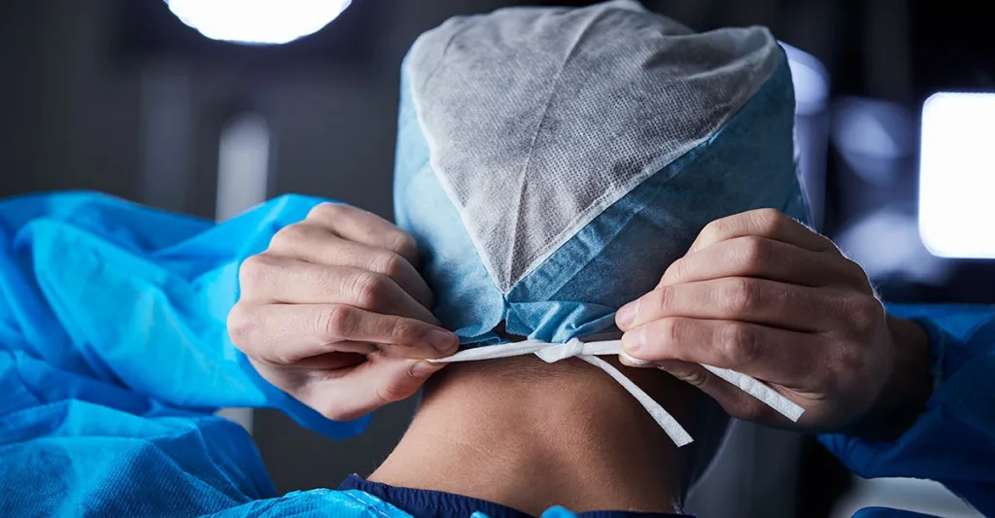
Q1. What's the camera depth reading for the white fabric tie?
(A) 32.4 centimetres
(B) 60.8 centimetres
(C) 9.2 centimetres
(D) 17.3 centimetres
A1. B

Q2. The spot at pixel 588,279: more than 100 centimetres from the lens or not?
(A) Yes
(B) No
A2. B

Q3. Distance of the spot at pixel 754,353 from the lens?
(A) 90.8 centimetres
(B) 58.4 centimetres
A3. B

Q4. I need the actual distance from the spot at pixel 13,362 to the white fabric tie near 626,383, not the on-screen one.
(A) 32.8 centimetres
(B) 20.8 centimetres
A4. A

Q5. What's the camera depth reading for the spot at pixel 93,360?
(A) 45.9 centimetres
(B) 79.4 centimetres
A5. B

Q6. I want to know how far the spot at pixel 13,362 is from the camera.
(A) 114.2 centimetres
(B) 74.1 centimetres
A6. B

